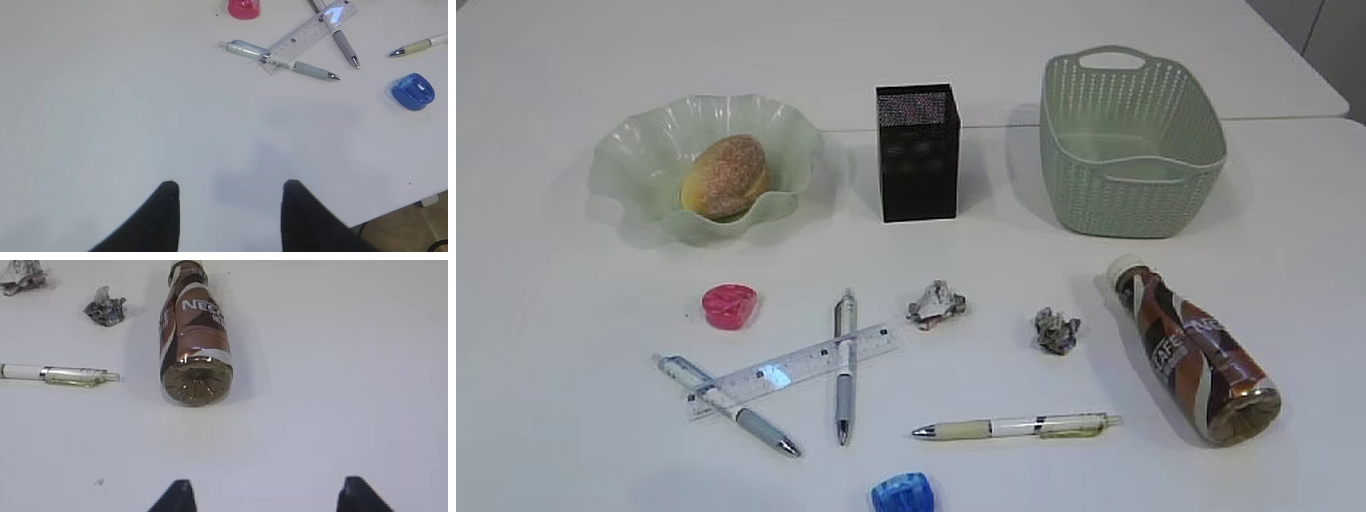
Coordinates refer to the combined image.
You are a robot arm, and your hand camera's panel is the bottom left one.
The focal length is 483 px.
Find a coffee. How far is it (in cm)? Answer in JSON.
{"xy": [194, 333], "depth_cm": 37.8}
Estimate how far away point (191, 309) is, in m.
0.397
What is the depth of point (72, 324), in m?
0.460
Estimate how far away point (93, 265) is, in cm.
51.6
